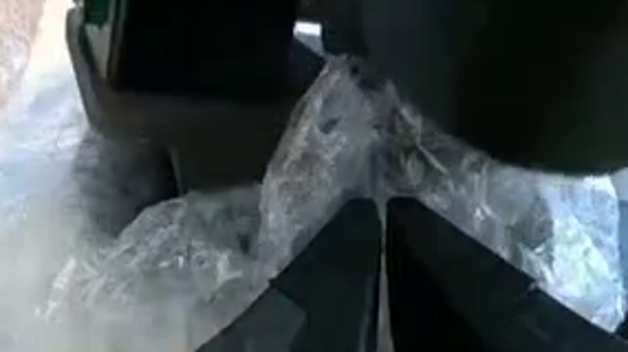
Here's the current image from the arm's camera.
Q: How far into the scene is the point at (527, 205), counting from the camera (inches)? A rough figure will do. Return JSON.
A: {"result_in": 4}
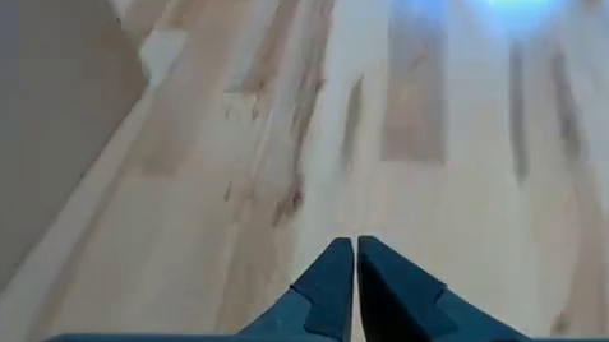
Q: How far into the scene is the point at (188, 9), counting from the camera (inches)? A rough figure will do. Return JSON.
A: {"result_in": 16}
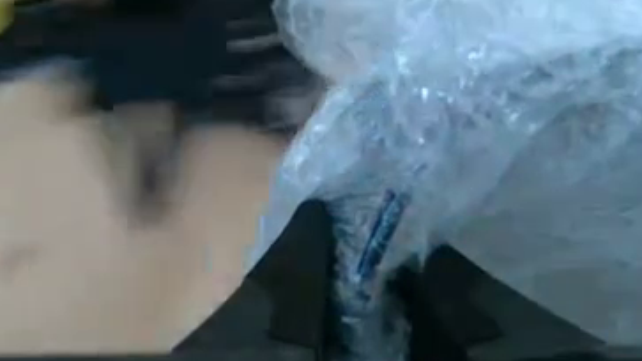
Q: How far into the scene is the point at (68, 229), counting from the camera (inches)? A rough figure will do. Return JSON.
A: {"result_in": 20}
